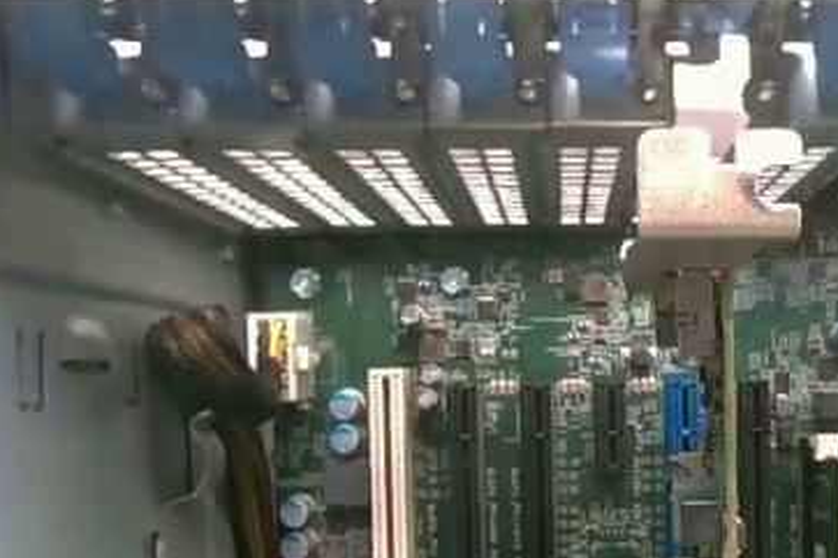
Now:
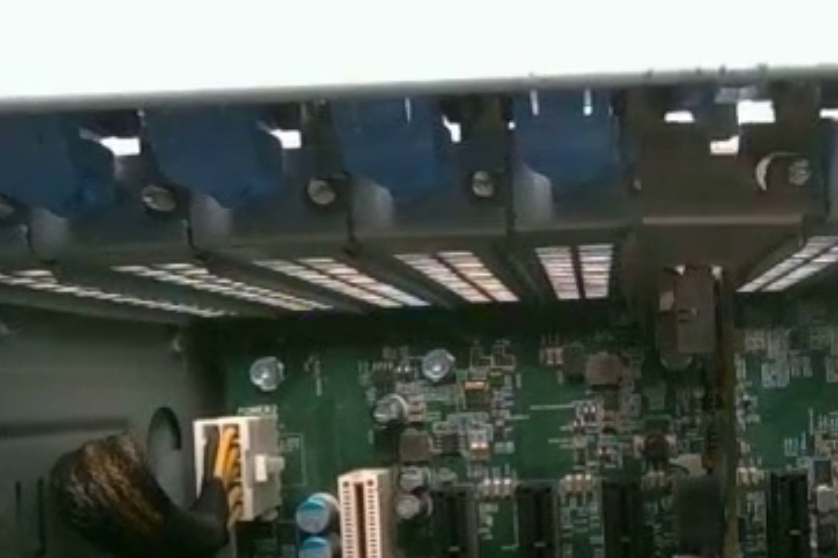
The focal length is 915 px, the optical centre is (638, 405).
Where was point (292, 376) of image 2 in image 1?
[326, 286]
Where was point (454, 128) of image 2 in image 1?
[509, 46]
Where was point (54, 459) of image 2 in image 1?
[147, 324]
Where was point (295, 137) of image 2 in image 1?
[387, 47]
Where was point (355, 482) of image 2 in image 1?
[382, 375]
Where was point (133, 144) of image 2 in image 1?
[262, 47]
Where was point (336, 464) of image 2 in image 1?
[364, 363]
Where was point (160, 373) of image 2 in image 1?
[218, 274]
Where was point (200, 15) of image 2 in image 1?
out of view
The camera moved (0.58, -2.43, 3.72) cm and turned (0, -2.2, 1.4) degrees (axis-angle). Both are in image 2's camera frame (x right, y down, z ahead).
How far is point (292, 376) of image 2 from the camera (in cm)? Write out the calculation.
In image 1: (326, 286)
Lens distortion: small
With the camera's turn undone = (326, 286) rotated by (0, 2.2, -1.4) degrees = (362, 295)
Parallax in y = 295 - 376 = -81 px
Pixels from centre = 295 - 405 = -110 px
Depth = (focal length * move down - pixels from centre * move ahead) / parallax = (915 * (-2.43) - (-110) * 3.72) / (-81) = (-2223.45 - (-409.2)) / (-81) = -1814.25 / (-81) = 22.4 cm
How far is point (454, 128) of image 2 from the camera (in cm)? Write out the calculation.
In image 1: (509, 46)
Lens distortion: small
With the camera's turn undone = (509, 46) rotated by (0, 2.2, -1.4) degrees = (536, 51)
Parallax in x = 536 - 454 = 82 px
Pixels from centre = 536 - 638 = -102 px
Depth = (focal length * move right - pixels from centre * move ahead) / parallax = (915 * 0.58 - (-102) * 3.72) / 82 = (530.7 - (-379.44)) / 82 = 910.14 / 82 = 11.1 cm
